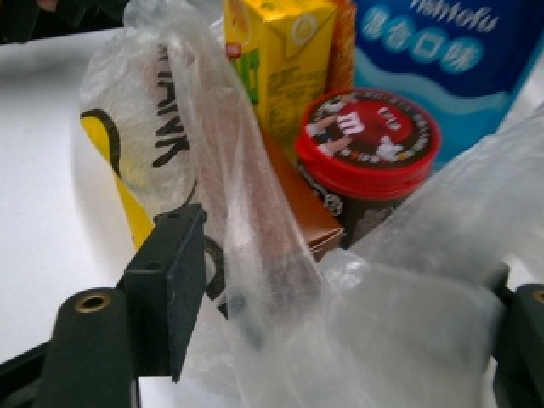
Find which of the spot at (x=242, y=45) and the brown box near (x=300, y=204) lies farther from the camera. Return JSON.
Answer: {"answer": "spot at (x=242, y=45)"}
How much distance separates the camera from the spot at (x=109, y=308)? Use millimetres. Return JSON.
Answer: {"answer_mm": 63}
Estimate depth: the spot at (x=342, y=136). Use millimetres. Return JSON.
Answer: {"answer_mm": 165}
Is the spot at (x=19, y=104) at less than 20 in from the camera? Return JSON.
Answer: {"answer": true}
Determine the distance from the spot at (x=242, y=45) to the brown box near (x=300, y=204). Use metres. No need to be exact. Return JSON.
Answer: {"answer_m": 0.11}
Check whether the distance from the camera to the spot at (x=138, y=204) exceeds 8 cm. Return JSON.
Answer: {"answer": true}
